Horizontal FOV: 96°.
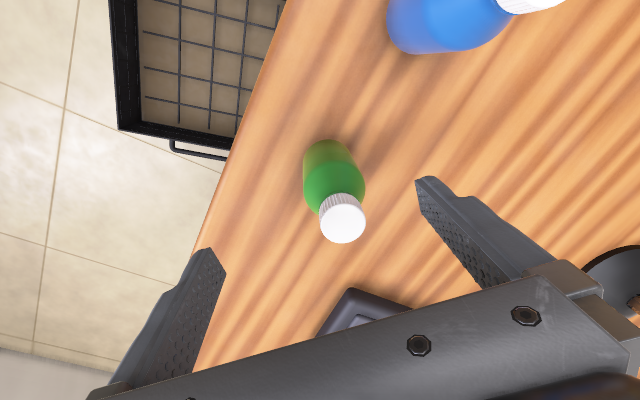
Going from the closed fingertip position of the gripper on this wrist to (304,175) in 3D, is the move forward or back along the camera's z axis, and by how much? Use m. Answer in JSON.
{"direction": "forward", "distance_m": 0.073}

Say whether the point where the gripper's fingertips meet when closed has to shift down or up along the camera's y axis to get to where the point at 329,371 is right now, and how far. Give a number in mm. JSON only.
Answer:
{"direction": "down", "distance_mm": 19}

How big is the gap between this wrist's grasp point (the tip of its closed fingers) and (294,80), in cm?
15.3

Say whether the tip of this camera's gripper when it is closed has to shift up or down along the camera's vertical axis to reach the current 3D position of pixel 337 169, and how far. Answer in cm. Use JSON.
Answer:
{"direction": "up", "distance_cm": 3.7}

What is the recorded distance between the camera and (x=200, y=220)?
1.171 metres

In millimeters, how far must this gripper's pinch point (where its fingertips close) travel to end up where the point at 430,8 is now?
136

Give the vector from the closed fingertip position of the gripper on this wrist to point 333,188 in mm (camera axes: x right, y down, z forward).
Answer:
(12, -23, 39)

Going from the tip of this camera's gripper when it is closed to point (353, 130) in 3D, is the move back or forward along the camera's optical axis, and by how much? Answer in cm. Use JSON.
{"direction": "forward", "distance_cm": 11.6}

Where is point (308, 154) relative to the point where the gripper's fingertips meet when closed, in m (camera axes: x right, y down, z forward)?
(-0.007, -0.056, 0.101)

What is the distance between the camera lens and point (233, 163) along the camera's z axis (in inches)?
10.90

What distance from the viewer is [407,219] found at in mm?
315

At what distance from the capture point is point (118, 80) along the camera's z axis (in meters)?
0.825

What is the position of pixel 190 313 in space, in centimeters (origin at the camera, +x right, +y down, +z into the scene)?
(-5.4, 4.7, 12.1)

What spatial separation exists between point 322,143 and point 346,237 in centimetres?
10.9

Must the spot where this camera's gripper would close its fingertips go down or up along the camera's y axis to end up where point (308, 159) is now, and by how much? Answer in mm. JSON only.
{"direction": "up", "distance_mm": 50}

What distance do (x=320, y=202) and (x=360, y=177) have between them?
0.037 m

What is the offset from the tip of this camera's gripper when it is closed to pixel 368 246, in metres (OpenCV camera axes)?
(0.058, 0.037, 0.173)

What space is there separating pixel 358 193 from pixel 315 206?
3.2 cm

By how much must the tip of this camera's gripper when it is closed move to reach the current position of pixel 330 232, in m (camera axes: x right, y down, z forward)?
(0.009, 0.004, 0.022)

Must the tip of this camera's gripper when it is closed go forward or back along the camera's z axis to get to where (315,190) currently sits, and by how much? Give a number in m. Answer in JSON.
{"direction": "forward", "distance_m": 0.048}
